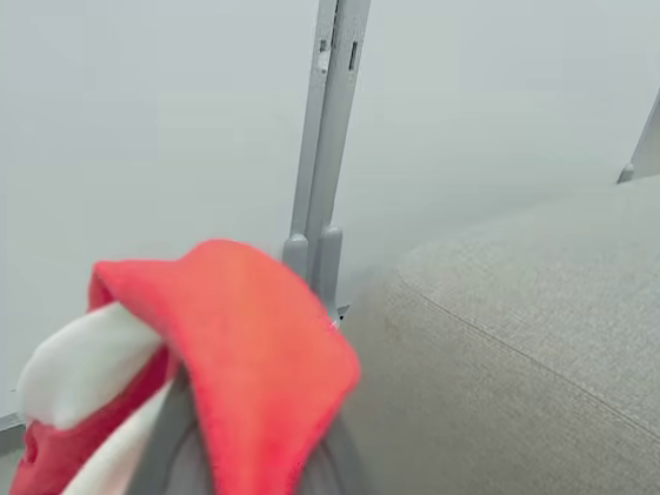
From where the picture was taken, the surface at x=431, y=386 is about 492 mm away.
The camera sees the surface at x=575, y=410 at a depth of 437 mm.
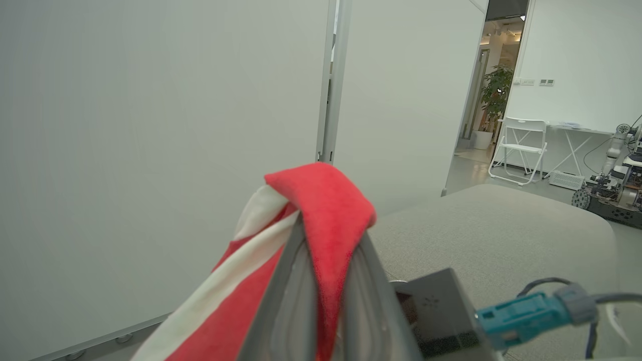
From where the picture was taken, the surface at x=77, y=127 is about 454 mm away.
The camera sees the surface at x=190, y=118 at a depth of 585 mm.
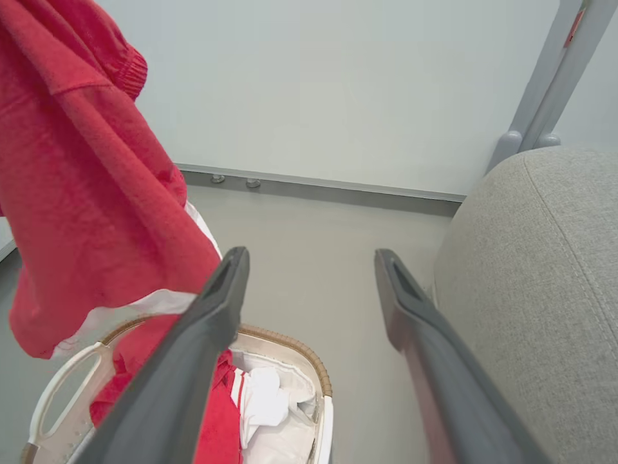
From where the picture was taken, the basket seen at x=287, y=340 is about 387 mm away.
The camera sees the seat seen at x=583, y=270 at a depth of 246 mm.
